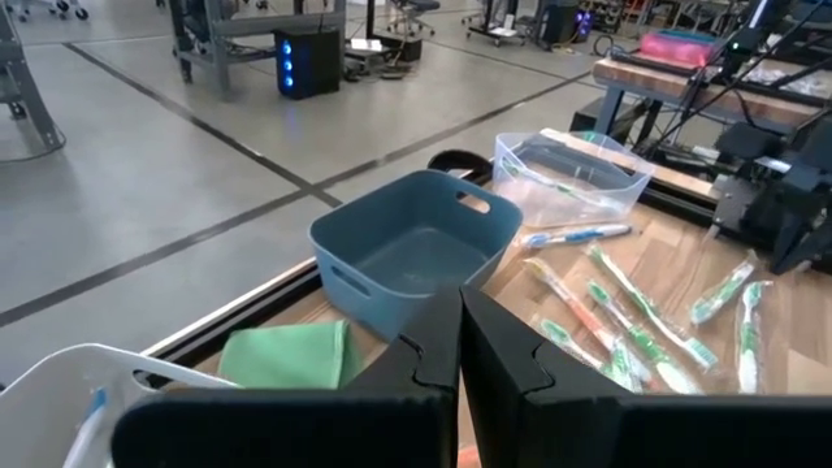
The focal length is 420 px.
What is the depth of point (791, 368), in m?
0.41
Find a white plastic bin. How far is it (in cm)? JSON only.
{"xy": [44, 401], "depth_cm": 24.7}
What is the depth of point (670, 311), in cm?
46.2
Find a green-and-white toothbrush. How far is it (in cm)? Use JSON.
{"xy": [689, 343], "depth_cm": 41.6}
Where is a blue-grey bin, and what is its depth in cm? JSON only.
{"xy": [406, 241], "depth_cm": 51.4}
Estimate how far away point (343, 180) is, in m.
2.39
